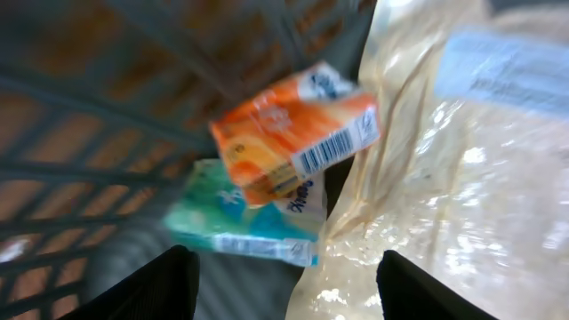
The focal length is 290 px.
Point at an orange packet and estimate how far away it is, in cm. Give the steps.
Position in the image: (305, 124)
Opposite edges: (228, 170), (361, 90)
Apparent size = √((361 − 228)² + (170 − 90)²) = 155 px
Physical size ≈ 7.3 cm
Depth = focal length × physical size ÷ apparent size = 290 × 7.3 ÷ 155 = 13.7 cm
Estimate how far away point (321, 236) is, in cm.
14.3
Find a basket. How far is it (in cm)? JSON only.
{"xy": [125, 69], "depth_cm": 9.5}
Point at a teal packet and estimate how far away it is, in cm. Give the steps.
Position in the image: (271, 231)
Opposite edges: (181, 198), (324, 222)
Apparent size = √((324 − 181)² + (222 − 198)²) = 145 px
Physical size ≈ 7.1 cm
Depth = focal length × physical size ÷ apparent size = 290 × 7.1 ÷ 145 = 14.2 cm
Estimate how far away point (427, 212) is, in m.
0.134
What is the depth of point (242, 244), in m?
0.133
